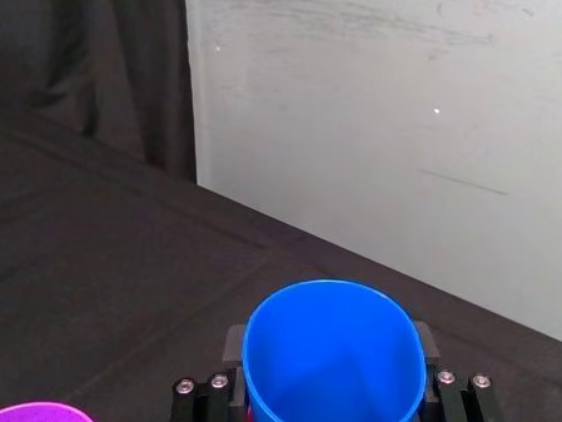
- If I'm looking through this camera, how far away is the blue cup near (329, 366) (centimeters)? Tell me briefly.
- The distance from the camera to the blue cup near (329, 366) is 19.2 centimeters.
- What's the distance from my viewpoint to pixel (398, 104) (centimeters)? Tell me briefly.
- Pixel (398, 104) lies at roughly 66.0 centimeters from the camera.
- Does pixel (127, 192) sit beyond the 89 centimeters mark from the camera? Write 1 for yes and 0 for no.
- 0
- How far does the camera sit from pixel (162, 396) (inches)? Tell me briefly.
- From where the picture was taken, pixel (162, 396) is about 11.7 inches away.
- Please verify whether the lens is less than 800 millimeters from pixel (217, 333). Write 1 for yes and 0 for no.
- 1
